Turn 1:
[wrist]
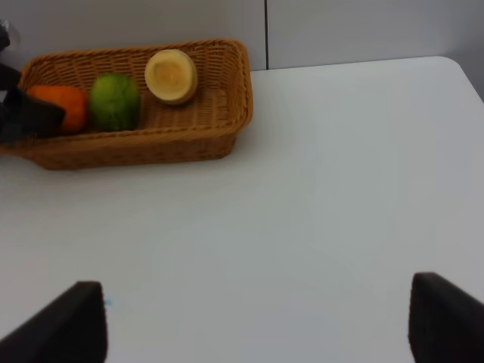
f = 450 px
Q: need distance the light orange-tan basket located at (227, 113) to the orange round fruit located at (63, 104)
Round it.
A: Looks like 20 cm.
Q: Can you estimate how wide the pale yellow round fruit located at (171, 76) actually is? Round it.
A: Best guess: 6 cm.
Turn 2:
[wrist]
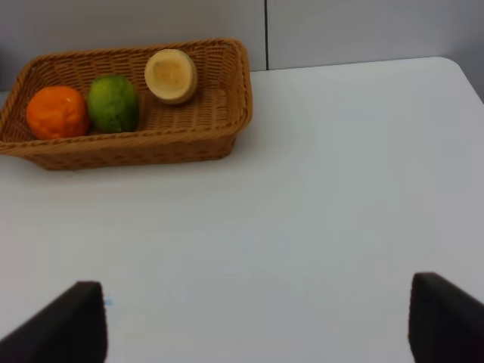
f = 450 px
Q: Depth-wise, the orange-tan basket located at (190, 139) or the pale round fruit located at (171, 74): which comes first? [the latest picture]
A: Pretty sure it's the orange-tan basket.
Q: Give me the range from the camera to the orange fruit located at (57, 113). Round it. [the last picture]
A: 52 cm, roughly.
